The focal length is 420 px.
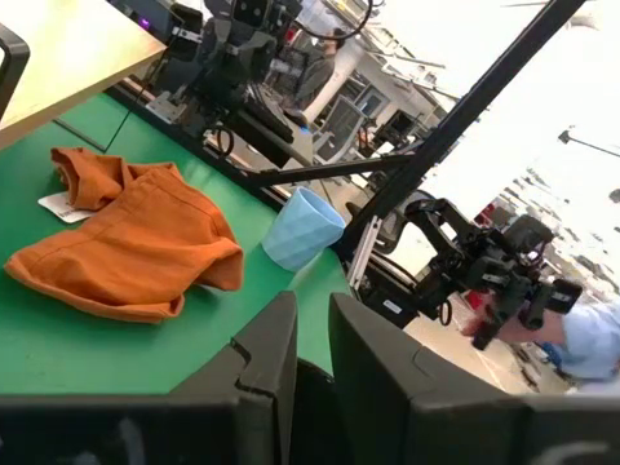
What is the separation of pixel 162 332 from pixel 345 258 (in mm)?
498

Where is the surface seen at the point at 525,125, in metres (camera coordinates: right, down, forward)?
(1.665, -0.831, 3.396)

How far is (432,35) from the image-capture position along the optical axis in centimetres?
344.9

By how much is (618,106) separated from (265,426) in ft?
12.90

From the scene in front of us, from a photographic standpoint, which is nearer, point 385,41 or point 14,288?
point 14,288

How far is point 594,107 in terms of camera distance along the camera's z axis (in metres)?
3.23

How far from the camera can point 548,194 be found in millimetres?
3344

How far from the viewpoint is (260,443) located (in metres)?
0.04

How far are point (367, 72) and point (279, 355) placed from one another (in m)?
3.77

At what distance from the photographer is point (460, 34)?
3384 mm

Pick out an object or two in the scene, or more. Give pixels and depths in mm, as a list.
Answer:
- light blue mug [305,230]: 573 mm

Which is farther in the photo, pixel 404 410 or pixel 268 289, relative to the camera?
pixel 268 289

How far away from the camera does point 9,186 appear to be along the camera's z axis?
0.34 meters

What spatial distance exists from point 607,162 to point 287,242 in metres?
3.37

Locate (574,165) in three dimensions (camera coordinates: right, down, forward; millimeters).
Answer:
(1948, -493, 3254)

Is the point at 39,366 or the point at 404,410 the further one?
the point at 39,366

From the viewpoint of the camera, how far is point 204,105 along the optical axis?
0.68m

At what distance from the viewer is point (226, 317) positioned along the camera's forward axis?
1.328 feet
